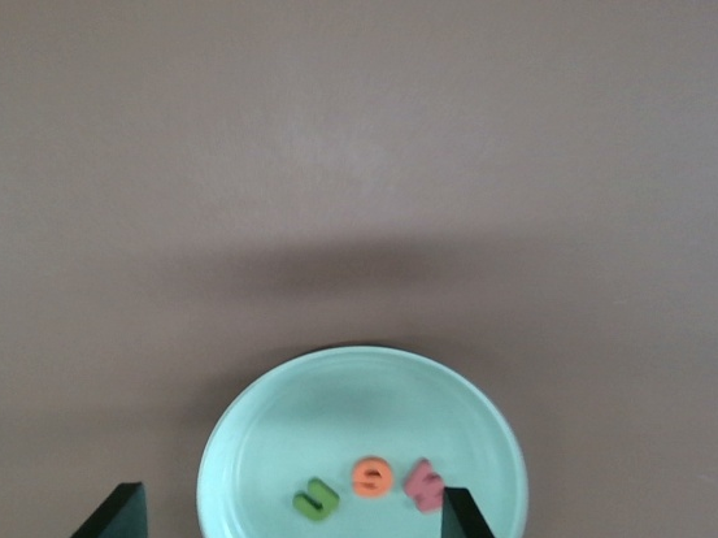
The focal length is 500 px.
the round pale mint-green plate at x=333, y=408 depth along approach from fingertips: 0.15 metres
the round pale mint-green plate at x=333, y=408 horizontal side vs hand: right
